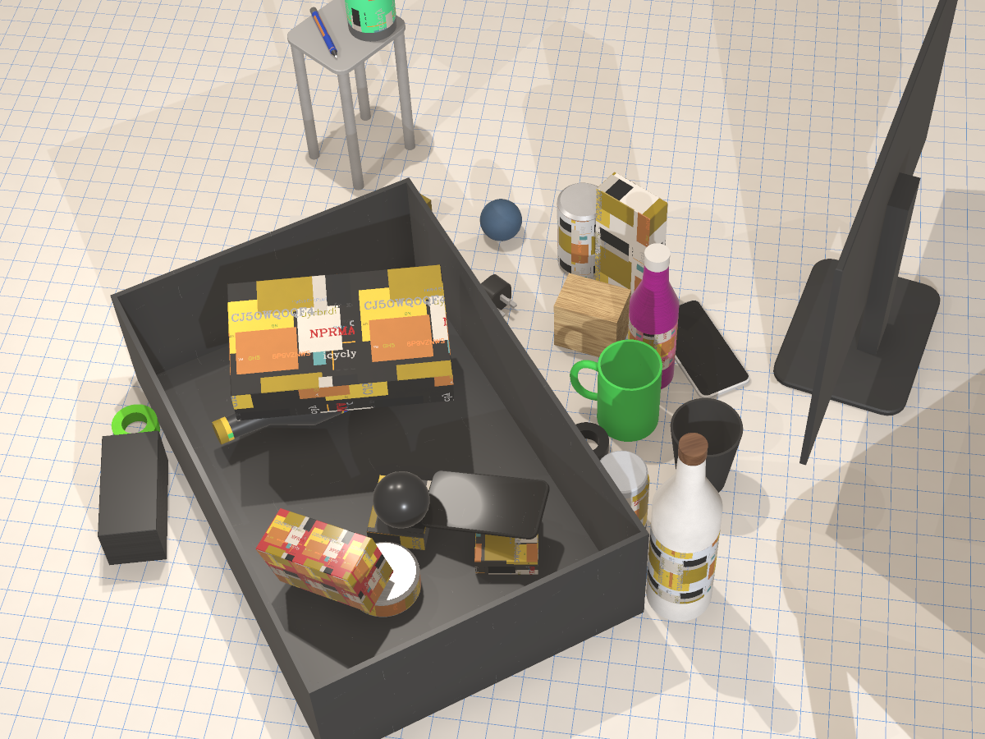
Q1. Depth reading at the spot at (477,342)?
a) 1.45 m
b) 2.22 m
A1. b)

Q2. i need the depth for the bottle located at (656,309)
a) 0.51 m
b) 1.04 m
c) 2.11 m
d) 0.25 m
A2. c)

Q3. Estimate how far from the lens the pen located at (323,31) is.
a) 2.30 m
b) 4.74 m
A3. a)

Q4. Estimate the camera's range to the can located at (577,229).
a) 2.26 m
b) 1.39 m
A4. a)

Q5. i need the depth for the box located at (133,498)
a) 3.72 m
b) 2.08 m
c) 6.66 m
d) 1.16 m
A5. b)

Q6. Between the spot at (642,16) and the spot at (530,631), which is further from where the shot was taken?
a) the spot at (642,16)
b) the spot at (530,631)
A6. a)

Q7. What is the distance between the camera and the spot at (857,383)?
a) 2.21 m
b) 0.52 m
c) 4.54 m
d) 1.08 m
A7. a)

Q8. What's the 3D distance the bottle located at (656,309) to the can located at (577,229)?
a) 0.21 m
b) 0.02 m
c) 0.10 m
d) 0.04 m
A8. a)

